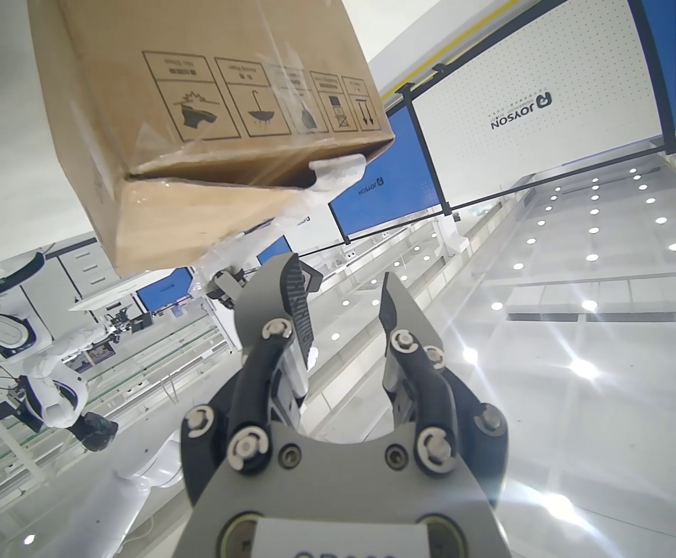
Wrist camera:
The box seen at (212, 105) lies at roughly 13.1 centimetres from the camera.
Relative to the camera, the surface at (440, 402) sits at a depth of 7.1 centimetres.
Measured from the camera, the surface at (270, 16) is 16.5 centimetres away.
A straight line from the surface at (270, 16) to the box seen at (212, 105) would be 9.8 centimetres long.
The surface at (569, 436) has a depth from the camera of 364.9 centimetres.
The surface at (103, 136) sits 10.1 centimetres from the camera.
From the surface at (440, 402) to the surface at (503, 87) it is 242.1 centimetres.
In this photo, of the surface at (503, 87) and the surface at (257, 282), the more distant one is the surface at (503, 87).
